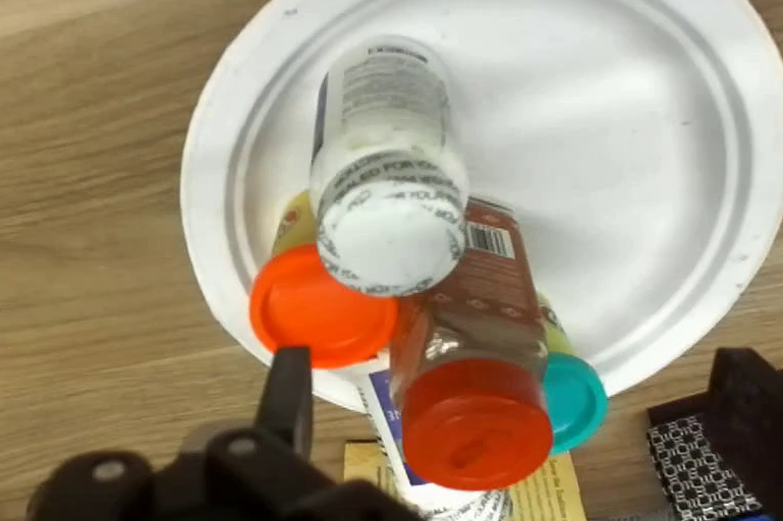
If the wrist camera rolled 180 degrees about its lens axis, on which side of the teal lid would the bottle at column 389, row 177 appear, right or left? right
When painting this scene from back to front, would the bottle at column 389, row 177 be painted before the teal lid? no
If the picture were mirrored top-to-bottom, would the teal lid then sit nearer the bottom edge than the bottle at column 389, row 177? no
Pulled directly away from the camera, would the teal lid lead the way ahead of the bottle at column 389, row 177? yes
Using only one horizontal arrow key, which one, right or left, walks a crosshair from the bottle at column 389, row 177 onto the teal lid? right
